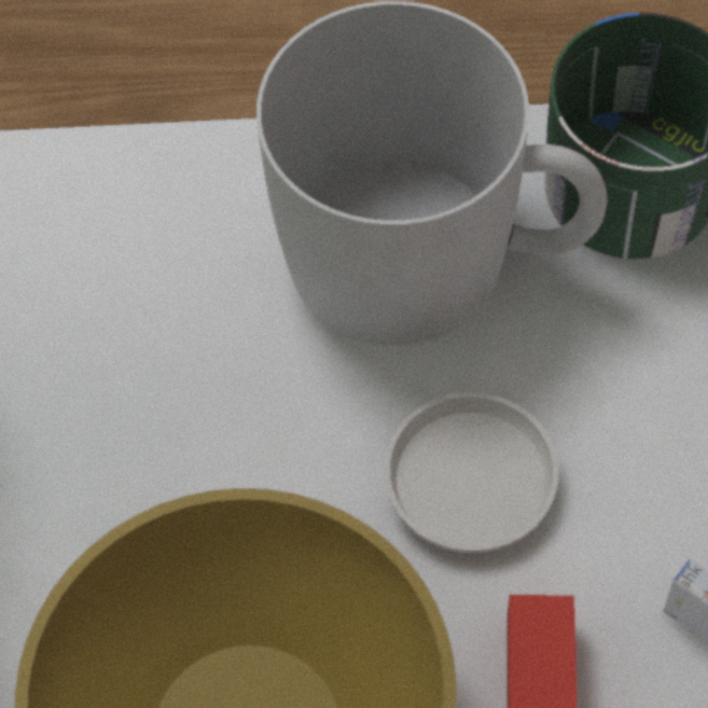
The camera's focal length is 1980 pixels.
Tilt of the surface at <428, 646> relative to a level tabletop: 71 degrees
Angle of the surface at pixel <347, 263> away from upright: 2 degrees
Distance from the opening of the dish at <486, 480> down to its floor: 0.8 cm
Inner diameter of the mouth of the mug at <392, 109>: 9.3 cm
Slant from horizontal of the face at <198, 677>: 0 degrees
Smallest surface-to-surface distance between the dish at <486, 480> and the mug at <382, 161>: 2.8 cm
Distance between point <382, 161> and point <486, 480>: 14.6 cm
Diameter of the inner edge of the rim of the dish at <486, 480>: 6.0 cm
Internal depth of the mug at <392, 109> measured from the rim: 9.3 cm
